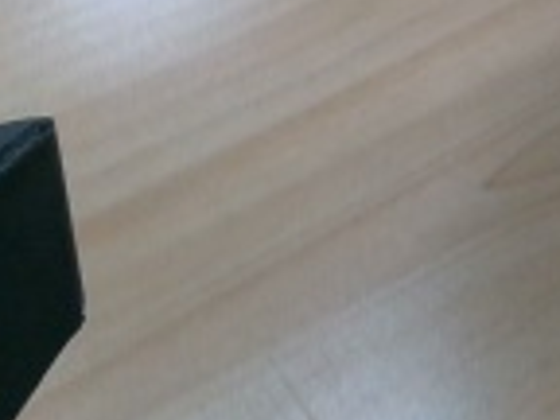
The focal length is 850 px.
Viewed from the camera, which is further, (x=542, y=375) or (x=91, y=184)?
(x=91, y=184)

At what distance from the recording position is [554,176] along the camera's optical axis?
0.21m

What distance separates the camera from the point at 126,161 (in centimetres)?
22.4

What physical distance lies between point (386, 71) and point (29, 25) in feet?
0.33

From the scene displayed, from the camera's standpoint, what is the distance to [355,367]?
0.626 feet

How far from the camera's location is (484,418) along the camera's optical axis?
18.2 cm

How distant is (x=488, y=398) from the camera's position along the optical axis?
18.5 cm

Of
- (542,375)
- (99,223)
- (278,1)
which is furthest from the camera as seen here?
(278,1)

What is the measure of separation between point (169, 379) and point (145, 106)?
77mm

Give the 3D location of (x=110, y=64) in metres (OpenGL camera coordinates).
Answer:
(-0.045, 0.040, -0.242)

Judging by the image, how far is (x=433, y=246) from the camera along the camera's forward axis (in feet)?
0.68

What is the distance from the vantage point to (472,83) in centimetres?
23.2

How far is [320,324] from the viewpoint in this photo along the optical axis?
0.20 metres

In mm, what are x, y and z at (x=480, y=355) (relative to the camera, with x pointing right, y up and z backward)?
(46, -33, -190)

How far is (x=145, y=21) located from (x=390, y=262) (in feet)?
0.34

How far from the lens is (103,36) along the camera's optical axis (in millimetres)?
247

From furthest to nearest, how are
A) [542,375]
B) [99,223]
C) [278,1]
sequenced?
[278,1] > [99,223] > [542,375]

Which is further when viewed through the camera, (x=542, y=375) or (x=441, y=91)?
(x=441, y=91)

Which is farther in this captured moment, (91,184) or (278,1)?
(278,1)

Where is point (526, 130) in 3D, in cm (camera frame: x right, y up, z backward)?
(6.7, 2.2, -22.2)

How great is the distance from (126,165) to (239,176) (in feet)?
0.09
